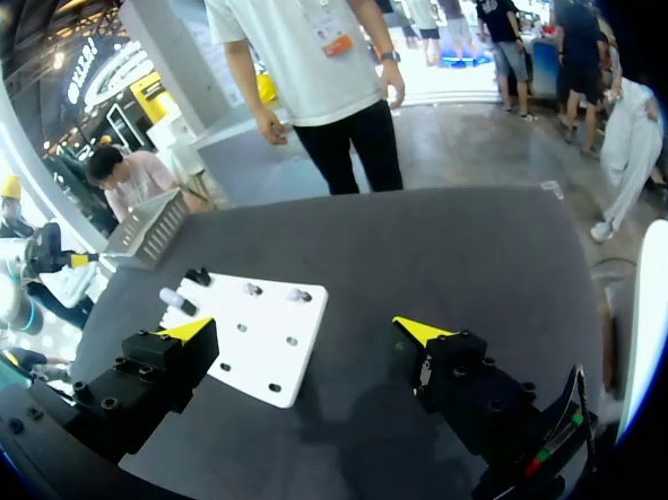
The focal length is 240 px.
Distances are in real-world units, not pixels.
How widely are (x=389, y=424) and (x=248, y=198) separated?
192.8 cm

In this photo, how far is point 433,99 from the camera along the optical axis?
215.4 centimetres

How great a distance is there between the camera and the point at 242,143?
67.59 inches

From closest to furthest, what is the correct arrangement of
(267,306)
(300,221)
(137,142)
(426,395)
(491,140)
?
(426,395)
(267,306)
(300,221)
(491,140)
(137,142)

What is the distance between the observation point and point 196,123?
2391 mm

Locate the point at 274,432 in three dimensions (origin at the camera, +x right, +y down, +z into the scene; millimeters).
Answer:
(-61, 207, 204)

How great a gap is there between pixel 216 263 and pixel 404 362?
405 millimetres

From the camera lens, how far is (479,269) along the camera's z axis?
0.827 ft

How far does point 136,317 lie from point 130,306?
0.066 m

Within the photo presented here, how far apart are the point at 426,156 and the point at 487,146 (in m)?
0.541

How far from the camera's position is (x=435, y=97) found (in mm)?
2125

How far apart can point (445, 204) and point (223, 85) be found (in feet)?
10.441

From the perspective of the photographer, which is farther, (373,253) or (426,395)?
(373,253)

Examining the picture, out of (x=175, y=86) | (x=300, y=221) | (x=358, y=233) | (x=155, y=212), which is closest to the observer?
(x=358, y=233)

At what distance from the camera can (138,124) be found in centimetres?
320.3

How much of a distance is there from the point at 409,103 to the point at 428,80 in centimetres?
57.6

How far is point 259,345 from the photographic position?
0.276 metres

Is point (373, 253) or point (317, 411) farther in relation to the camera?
point (373, 253)

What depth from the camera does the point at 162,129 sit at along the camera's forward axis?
9.649 feet

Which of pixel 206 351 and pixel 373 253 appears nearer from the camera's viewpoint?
pixel 206 351

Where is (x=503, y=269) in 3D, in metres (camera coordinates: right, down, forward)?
(0.207, 0.026, 0.238)

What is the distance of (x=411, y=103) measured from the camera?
7.498 feet

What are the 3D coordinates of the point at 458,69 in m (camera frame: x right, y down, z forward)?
(1.835, -2.500, 2.311)
